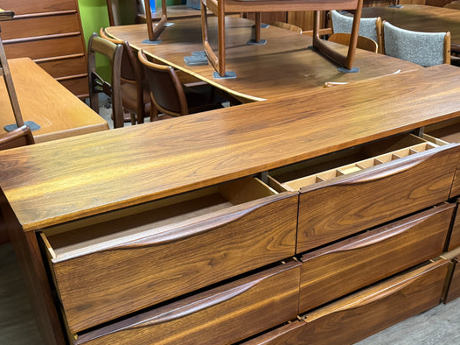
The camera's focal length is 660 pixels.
Q: Given the wooden sideboard at (267, 236) and the dining table at (256, 60), return the one closer to the camera.
A: The wooden sideboard, I think.
Q: Okay, pixel (98, 170) versus pixel (219, 194): which one's closer to the camera?
A: It's pixel (98, 170).
Q: Say the depth of pixel (164, 261). Use m.
A: It's roughly 1.89 metres from the lens.
Q: camera to pixel (184, 257) distance pls
Use m.
A: About 1.92 metres from the camera.
